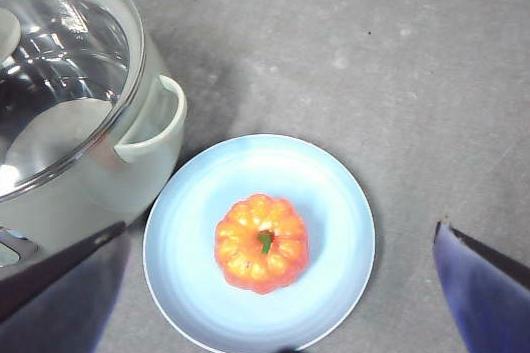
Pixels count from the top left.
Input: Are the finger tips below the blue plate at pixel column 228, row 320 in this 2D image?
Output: No
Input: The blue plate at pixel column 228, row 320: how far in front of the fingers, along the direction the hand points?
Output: About 0.184 m
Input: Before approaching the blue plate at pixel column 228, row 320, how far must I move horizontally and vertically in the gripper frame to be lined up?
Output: Left 0.044 m, then down 0.200 m
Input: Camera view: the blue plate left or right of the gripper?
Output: Left
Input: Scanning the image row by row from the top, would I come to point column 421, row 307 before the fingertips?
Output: No
